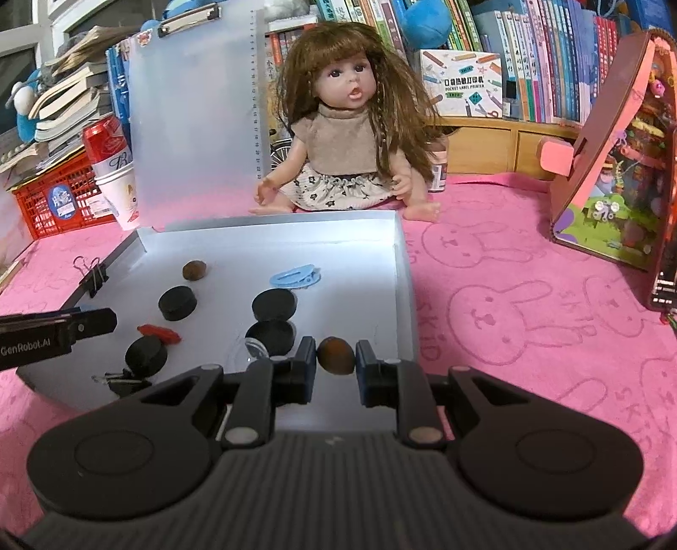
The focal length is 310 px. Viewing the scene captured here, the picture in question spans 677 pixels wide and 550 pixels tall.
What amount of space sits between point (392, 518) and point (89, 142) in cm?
50.0

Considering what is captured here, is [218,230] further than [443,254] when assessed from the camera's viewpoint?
Yes

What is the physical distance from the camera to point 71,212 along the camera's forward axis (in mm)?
459

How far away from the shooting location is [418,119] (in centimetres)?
32.1

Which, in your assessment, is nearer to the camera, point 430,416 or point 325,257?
point 430,416

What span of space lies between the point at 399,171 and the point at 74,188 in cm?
57.3

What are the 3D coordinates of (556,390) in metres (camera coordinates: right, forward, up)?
(0.138, 0.150, -0.075)

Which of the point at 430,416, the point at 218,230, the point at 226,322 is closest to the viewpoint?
the point at 430,416

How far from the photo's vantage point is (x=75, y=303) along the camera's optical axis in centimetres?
22.7

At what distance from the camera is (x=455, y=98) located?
359mm

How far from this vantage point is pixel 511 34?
292 mm

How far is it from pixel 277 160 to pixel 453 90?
25.5 cm

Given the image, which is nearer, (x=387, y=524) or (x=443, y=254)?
(x=387, y=524)

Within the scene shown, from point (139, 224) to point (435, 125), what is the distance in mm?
431

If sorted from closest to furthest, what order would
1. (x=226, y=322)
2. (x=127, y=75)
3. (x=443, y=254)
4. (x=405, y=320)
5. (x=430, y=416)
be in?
1. (x=430, y=416)
2. (x=405, y=320)
3. (x=226, y=322)
4. (x=443, y=254)
5. (x=127, y=75)

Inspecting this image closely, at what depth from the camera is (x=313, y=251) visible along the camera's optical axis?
11.47 inches

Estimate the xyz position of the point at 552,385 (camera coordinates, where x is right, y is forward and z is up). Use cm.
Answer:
(13.7, 15.4, -7.3)

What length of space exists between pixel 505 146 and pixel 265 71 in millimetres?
339

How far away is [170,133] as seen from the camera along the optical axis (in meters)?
0.364

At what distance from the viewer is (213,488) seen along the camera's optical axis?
0.130 ft

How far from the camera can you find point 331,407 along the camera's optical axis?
0.544 feet

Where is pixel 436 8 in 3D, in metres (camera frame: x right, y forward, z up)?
(0.131, 0.288, 0.340)

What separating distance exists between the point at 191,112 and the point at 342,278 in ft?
1.017
